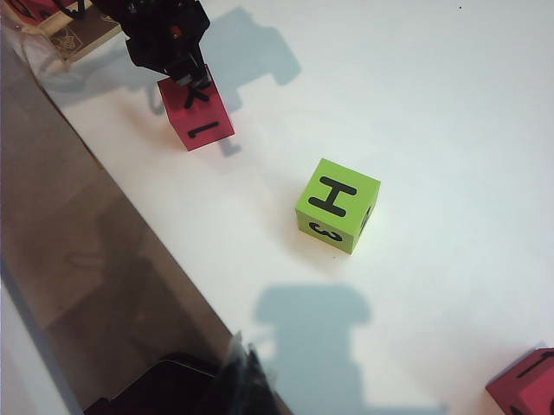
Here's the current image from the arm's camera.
Q1. Next, the distance between the surface at x=207, y=137 and the surface at x=198, y=17.
(A) 6.3cm
(B) 1.4cm
(C) 2.9cm
(D) 13.4cm
A1. (D) 13.4cm

Q2. Where along the depth axis is the surface at x=525, y=50, counting from the camera?
(A) 175.5cm
(B) 65.6cm
(C) 107.3cm
(D) 40.1cm
A2. (D) 40.1cm

Q3. At what distance from the camera does the surface at x=293, y=34 appear?
(A) 21.5cm
(B) 44.6cm
(C) 10.4cm
A3. (B) 44.6cm

Q4. Could you estimate how far the surface at x=198, y=17 is from the camera?
(A) 18.9cm
(B) 26.9cm
A4. (B) 26.9cm

Q5. Between the surface at x=207, y=137 and the surface at x=505, y=259, which is nearer the lens?
(A) the surface at x=207, y=137
(B) the surface at x=505, y=259
A5. (B) the surface at x=505, y=259

Q6. Can you tell how far the surface at x=434, y=170 is from the camera?
(A) 35.9cm
(B) 61.8cm
A6. (A) 35.9cm

